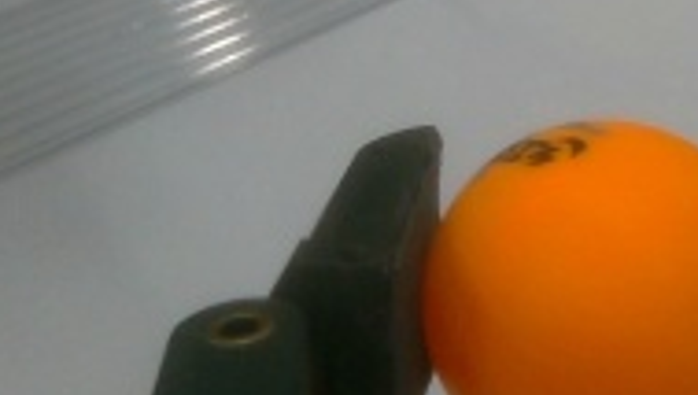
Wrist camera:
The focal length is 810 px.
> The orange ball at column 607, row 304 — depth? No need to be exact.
approximately 7 cm
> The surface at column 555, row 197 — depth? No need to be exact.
approximately 7 cm
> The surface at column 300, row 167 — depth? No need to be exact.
approximately 27 cm
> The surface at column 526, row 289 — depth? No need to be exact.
approximately 7 cm
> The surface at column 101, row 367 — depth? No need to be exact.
approximately 23 cm
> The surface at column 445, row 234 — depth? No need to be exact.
approximately 8 cm
